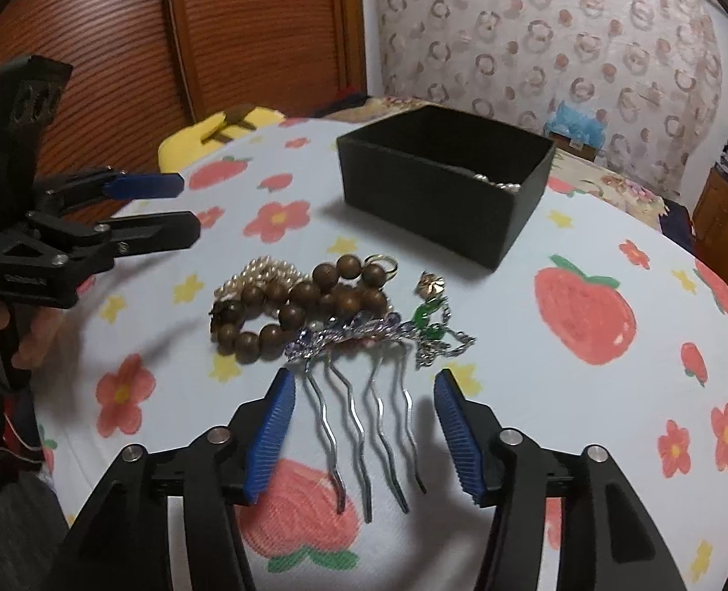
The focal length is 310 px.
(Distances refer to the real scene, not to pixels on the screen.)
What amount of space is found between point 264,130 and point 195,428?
0.429 meters

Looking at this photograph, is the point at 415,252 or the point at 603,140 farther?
the point at 603,140

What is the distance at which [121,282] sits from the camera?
20.1 centimetres

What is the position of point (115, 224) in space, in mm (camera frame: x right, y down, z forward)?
(-107, -31, 99)

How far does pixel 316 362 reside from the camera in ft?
0.481

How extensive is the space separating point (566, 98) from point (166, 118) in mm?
2022

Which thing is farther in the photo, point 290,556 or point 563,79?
point 563,79

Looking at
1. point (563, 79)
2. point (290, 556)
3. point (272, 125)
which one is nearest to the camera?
point (290, 556)

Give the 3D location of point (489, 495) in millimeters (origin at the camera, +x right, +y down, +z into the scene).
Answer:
(31, 49, 59)

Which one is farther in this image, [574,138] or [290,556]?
[574,138]

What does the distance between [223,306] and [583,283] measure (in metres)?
0.223

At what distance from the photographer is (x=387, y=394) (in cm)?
13.4

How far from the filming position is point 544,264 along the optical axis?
0.181 m

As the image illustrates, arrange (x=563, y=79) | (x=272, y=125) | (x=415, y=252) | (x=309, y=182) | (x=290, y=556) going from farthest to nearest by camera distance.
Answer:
(x=563, y=79) > (x=272, y=125) > (x=309, y=182) > (x=415, y=252) > (x=290, y=556)

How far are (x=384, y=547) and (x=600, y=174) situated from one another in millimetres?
1324

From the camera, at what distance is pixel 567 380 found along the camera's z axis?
0.127m

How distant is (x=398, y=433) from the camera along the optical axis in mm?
121

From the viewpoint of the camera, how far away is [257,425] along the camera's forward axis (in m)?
0.081

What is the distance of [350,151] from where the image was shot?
19.3cm

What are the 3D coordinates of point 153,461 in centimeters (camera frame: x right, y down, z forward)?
(-6.0, 4.7, 6.3)

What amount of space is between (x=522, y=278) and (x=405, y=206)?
88 millimetres

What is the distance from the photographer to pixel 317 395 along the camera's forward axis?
0.134m

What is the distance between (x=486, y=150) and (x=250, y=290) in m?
0.229
